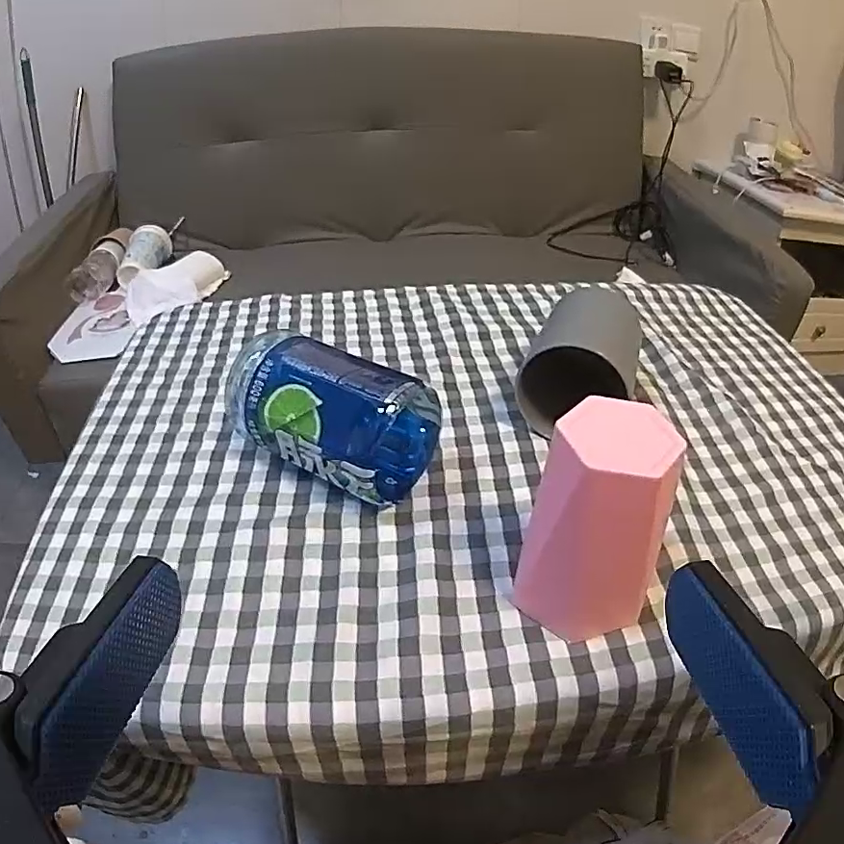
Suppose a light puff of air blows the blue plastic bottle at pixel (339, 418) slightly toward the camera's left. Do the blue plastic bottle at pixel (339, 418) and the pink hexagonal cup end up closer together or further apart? Further apart
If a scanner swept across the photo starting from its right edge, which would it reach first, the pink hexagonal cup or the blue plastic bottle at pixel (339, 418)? The pink hexagonal cup
